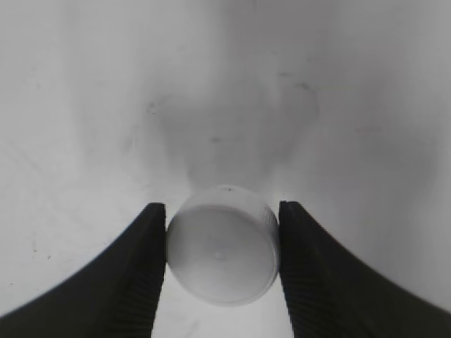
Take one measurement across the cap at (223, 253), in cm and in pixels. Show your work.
True size ≈ 4.0 cm
Endpoints: (223, 186), (223, 305)
Size in pixels = 305 - 186 = 119 px
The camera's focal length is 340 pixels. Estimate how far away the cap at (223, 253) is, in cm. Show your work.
Depth = focal length * true size / size in pixels = 340 * 4.0 / 119 = 11.4 cm
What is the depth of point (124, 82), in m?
0.14
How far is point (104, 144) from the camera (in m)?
0.14
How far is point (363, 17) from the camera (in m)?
0.12
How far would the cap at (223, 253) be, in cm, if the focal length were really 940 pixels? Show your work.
Depth = focal length * true size / size in pixels = 940 * 4.0 / 119 = 31.6 cm
